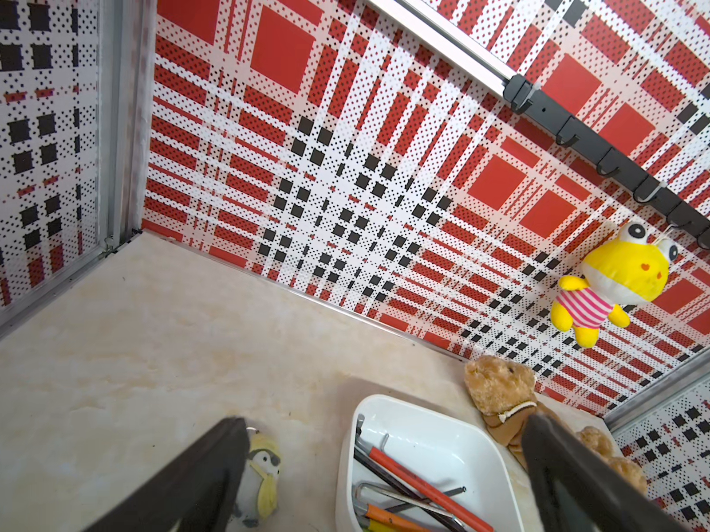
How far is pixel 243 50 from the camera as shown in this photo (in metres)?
0.41

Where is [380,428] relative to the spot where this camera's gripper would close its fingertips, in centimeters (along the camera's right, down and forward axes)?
(3.1, 18.3, 36.3)

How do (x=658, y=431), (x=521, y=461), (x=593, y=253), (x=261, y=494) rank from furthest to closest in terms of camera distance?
(x=658, y=431), (x=521, y=461), (x=593, y=253), (x=261, y=494)

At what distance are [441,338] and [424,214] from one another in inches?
12.37

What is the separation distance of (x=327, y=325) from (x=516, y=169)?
41.6cm

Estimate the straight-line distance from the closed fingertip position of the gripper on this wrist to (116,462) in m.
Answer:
0.35

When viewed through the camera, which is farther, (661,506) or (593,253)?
(661,506)

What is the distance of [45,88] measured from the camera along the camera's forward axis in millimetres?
351

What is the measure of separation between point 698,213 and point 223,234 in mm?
796

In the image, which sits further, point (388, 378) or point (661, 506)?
point (661, 506)

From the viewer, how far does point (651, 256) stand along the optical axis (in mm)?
423

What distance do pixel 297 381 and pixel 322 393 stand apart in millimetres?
41

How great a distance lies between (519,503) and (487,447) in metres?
0.13

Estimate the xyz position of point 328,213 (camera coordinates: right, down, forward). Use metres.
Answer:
(-0.044, -0.087, 0.540)

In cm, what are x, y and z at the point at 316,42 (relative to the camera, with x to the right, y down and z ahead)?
(-4.9, -27.5, 39.5)

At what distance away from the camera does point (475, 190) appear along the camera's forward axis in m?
0.49

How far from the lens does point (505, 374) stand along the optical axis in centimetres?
52.9

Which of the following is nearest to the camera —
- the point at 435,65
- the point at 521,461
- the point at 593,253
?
the point at 435,65

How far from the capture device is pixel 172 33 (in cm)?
40.7

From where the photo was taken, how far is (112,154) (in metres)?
0.46

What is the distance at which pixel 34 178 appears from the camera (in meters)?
0.38

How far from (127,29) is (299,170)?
0.810ft

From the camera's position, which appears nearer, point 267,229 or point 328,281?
point 267,229

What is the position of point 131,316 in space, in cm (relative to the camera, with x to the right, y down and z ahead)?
(-29.6, 6.3, 43.0)

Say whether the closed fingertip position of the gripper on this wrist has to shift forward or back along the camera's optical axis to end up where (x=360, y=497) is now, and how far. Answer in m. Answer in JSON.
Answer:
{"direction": "forward", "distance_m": 0.290}

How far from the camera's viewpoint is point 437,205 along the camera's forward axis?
511 millimetres

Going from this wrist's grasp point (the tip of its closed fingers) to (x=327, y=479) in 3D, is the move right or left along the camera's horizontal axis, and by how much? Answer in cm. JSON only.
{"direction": "left", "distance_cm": 4.2}
